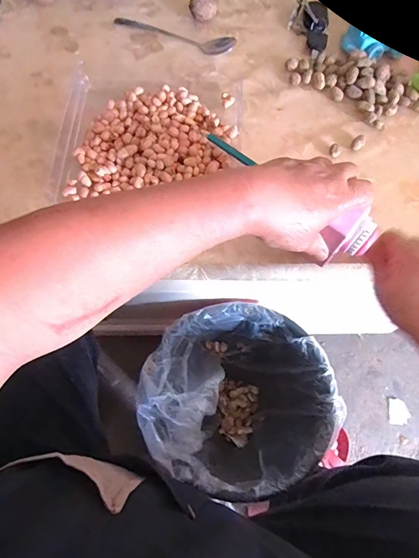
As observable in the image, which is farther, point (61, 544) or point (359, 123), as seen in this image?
point (359, 123)

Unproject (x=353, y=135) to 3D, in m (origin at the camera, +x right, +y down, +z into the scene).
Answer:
(0.172, -0.171, 0.416)

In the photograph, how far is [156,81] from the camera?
0.44 metres

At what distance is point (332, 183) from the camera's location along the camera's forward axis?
280 mm

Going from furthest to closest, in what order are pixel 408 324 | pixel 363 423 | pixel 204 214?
1. pixel 363 423
2. pixel 408 324
3. pixel 204 214

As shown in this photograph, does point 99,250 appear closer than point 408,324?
Yes

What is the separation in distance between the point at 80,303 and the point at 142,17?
485mm

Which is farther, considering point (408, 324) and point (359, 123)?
point (359, 123)

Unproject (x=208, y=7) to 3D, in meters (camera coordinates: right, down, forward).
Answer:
(-0.001, -0.371, 0.475)

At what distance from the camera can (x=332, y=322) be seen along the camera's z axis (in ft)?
2.54

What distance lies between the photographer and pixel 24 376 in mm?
331

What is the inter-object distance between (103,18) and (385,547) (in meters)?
0.70

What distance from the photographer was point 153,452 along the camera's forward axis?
42.3cm

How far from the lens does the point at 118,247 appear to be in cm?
21.7

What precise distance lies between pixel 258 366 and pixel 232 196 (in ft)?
1.33

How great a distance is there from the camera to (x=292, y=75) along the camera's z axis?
45.0 centimetres

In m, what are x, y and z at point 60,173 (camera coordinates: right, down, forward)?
(-0.158, -0.112, 0.369)

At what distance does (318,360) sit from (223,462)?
0.22 meters

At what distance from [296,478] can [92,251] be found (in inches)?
15.41

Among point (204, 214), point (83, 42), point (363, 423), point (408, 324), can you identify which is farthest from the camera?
point (363, 423)

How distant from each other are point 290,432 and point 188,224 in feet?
1.30

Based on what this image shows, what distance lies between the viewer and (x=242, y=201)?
240 mm

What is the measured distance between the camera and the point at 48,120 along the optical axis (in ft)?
1.40
